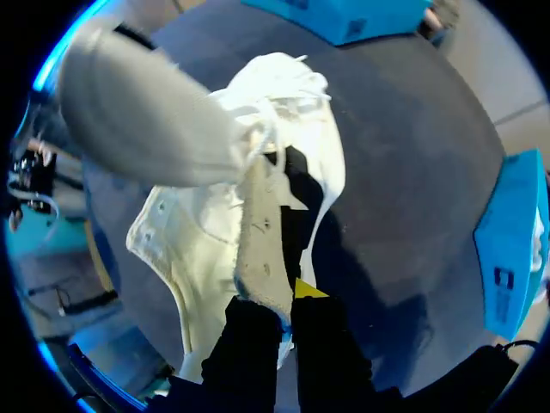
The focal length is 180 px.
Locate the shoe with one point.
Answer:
(207, 249)

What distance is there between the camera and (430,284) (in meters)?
0.196

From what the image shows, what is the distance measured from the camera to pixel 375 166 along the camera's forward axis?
0.205m

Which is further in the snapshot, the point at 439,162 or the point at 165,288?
the point at 165,288

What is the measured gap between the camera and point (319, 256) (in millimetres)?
209

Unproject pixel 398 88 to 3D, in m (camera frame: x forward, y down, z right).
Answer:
(0.202, -0.201, 0.181)

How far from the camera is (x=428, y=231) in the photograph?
19.9 cm

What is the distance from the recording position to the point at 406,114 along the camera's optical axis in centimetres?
20.1

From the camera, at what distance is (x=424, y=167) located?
20.0 centimetres

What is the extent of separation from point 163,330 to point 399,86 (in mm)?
594

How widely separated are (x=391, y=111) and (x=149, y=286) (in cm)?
47.4

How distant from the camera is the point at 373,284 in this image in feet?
0.668

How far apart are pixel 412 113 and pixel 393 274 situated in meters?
0.242

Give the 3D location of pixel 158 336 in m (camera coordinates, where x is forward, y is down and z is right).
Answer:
(0.222, 0.246, -0.253)

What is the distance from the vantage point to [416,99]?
0.199 m

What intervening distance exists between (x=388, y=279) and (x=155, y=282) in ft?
1.163
